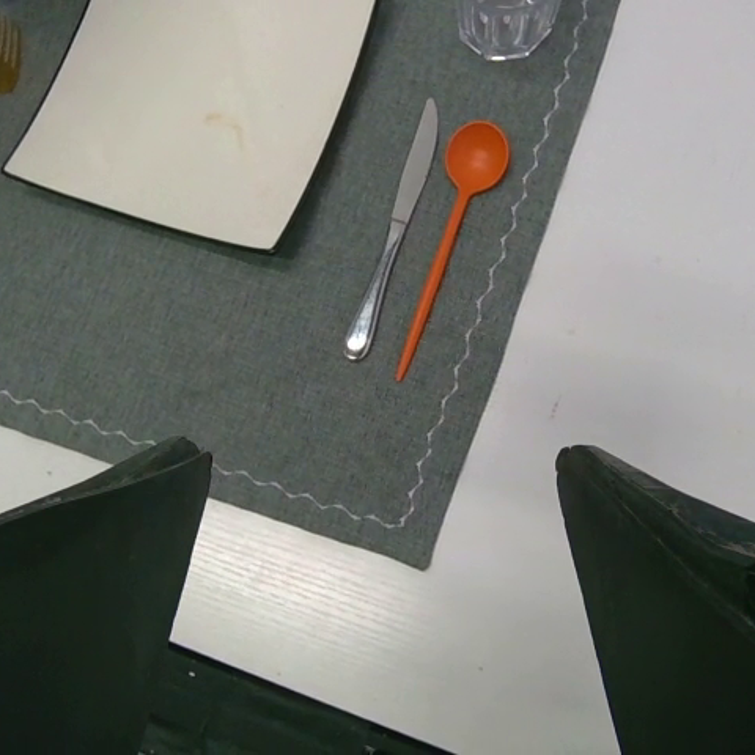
1. With respect to the gripper, is the orange spoon located on the left or on the right?
right
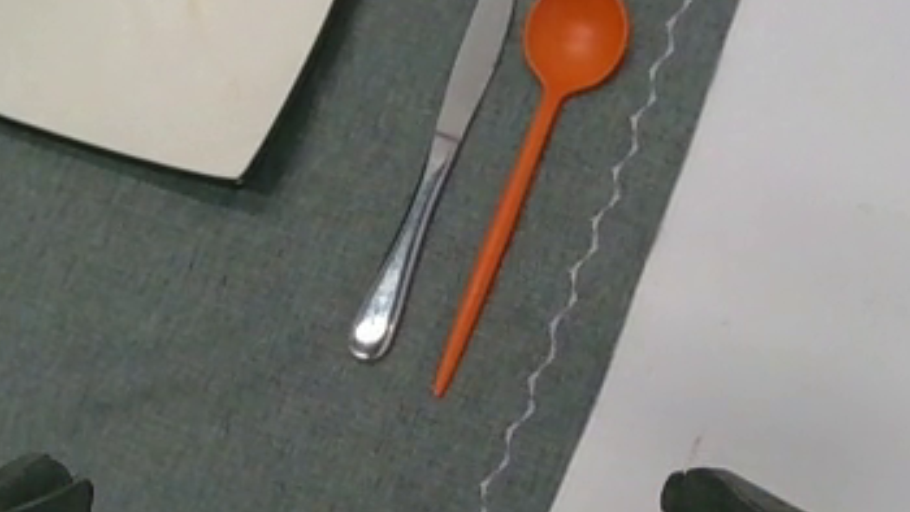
2. With respect to the gripper, is the orange spoon located on the left or on the right?
right
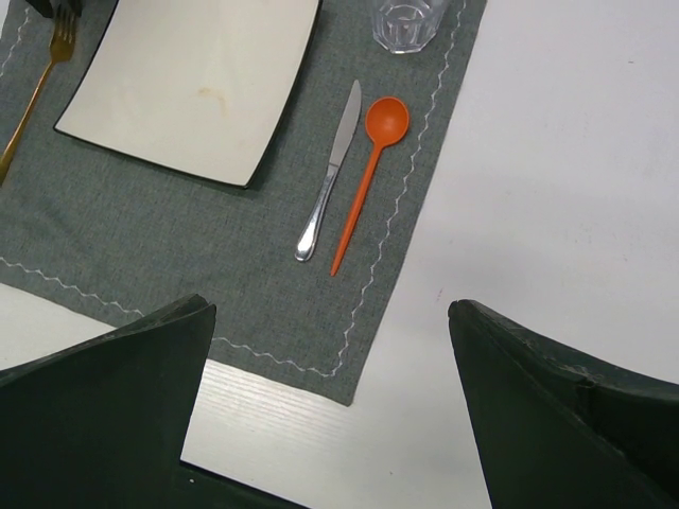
3. With respect to the gripper, is the placemat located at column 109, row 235 located on the left or on the right?
left
